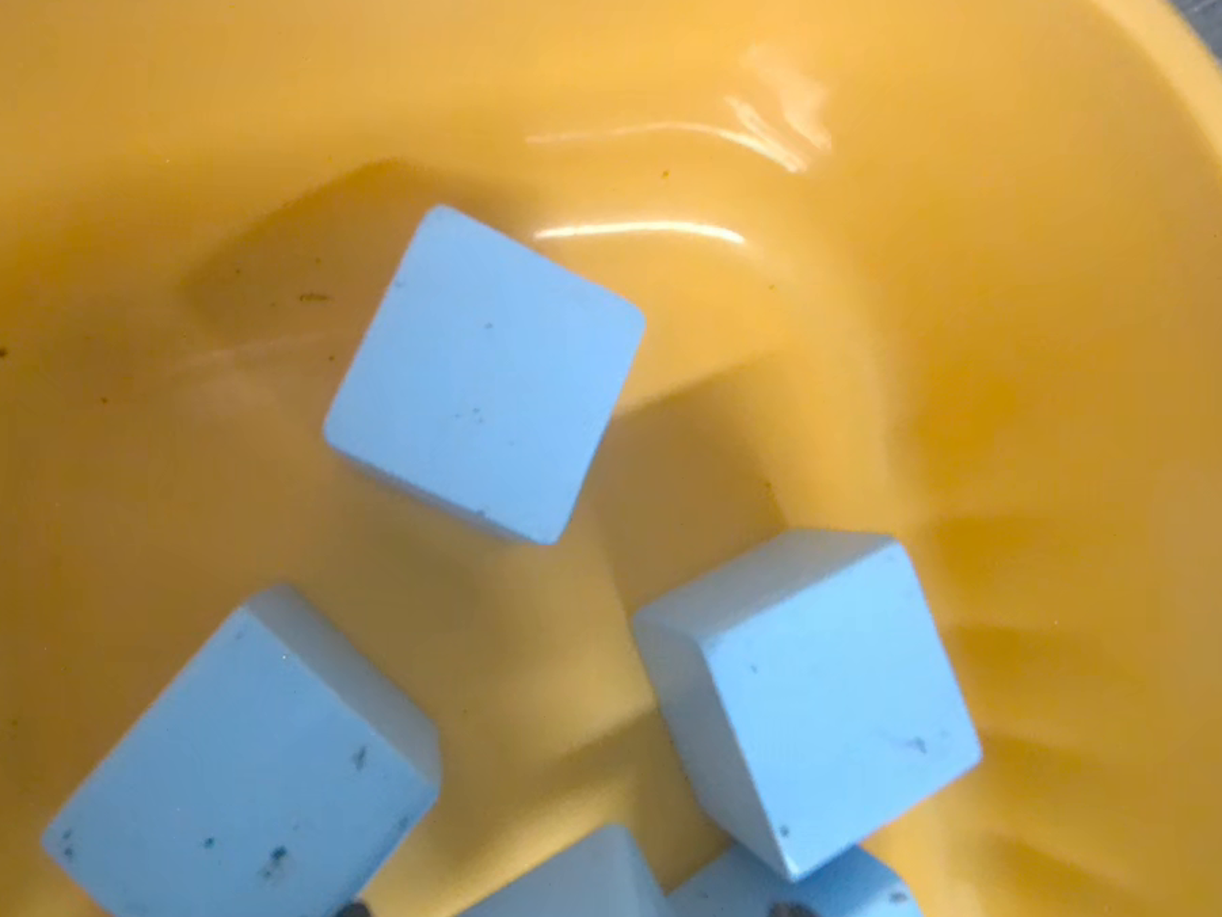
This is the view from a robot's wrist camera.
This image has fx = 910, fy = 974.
- the light-blue block seen at (478,395) breadth: 29 millimetres
